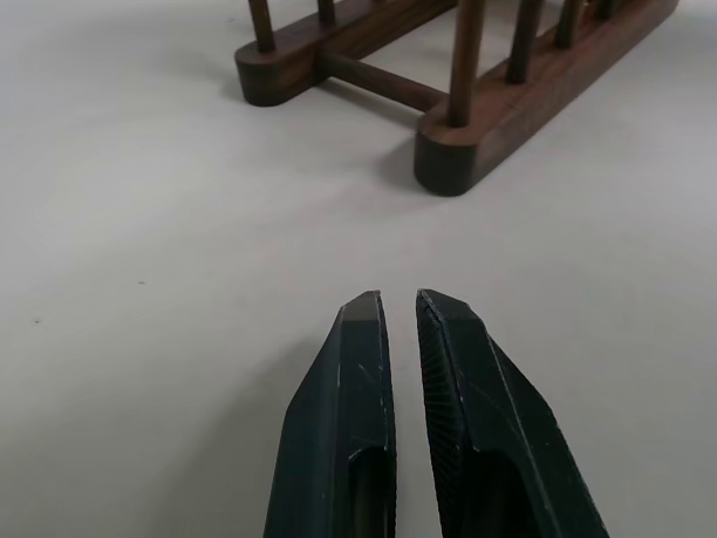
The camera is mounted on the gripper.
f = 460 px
Prompt: Based on this photo, what's the distance between the point at (x=319, y=33) and the rack located at (x=450, y=111)? Use centimeters. Return JSON.
Response: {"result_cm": 9.6}

Prompt: Based on this photo, what's the distance between the point at (x=439, y=321) and the point at (x=402, y=224)? Use centimeters. Return JSON.
Response: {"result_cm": 7.4}

Prompt: Based on this photo, what's the distance between the point at (x=339, y=340) and the point at (x=463, y=81)? Use centimeters. Return JSON.
Response: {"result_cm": 9.9}

Prompt: Based on this photo, what's the distance between the point at (x=354, y=156) and the point at (x=158, y=508)? Use centimeters. Return JSON.
Response: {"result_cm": 13.0}

Prompt: In this picture, how far from the camera is the rack located at (x=450, y=111)? Use centimeters. Return JSON.
Response: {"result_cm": 14.6}

Prompt: Give me the depth of the point at (x=439, y=321). Use centimeters. Return JSON.
Response: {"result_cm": 8.0}

